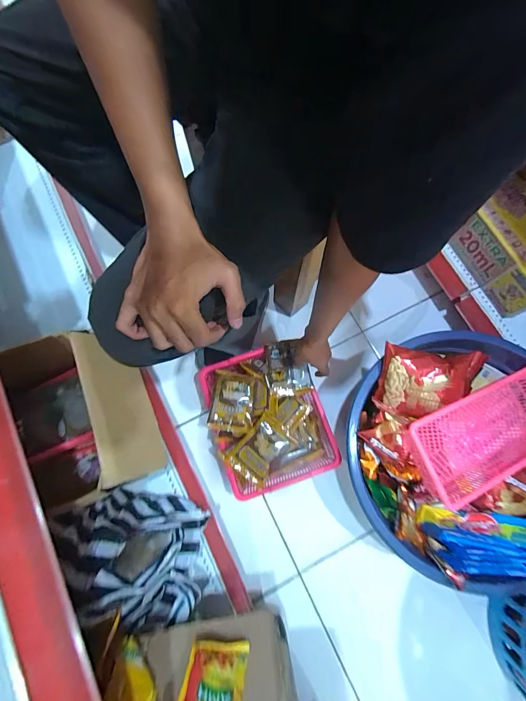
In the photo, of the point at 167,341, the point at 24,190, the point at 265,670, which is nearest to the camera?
the point at 167,341

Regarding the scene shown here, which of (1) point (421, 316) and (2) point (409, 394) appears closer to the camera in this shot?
(2) point (409, 394)

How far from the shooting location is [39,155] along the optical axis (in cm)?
54.3

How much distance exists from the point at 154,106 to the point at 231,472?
59.7cm

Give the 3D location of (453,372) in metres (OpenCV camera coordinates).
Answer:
(0.339, 0.040, 0.568)

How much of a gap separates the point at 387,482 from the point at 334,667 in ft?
1.31

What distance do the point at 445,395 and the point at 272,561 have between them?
500 millimetres

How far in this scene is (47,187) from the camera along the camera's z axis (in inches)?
31.65

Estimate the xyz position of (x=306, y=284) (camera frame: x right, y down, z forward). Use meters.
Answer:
(0.093, -0.142, 0.682)

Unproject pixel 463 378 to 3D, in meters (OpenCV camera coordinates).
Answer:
(0.361, 0.050, 0.575)

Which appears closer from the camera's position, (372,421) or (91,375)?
(91,375)

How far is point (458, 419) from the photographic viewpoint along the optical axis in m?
0.57

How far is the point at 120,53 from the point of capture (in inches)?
9.50

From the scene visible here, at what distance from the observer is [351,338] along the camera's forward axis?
0.84m

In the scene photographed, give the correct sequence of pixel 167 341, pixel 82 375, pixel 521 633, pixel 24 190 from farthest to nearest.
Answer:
pixel 24 190
pixel 521 633
pixel 82 375
pixel 167 341

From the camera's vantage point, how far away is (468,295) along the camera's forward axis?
28.69 inches

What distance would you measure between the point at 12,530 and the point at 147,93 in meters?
0.39

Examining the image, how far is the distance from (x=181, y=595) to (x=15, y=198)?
37.38 inches

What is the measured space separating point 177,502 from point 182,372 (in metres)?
0.31

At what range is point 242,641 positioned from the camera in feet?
1.35

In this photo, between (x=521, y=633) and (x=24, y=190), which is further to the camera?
(x=24, y=190)

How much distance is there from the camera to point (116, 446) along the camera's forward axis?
49.8cm

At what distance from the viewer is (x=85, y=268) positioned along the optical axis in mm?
755
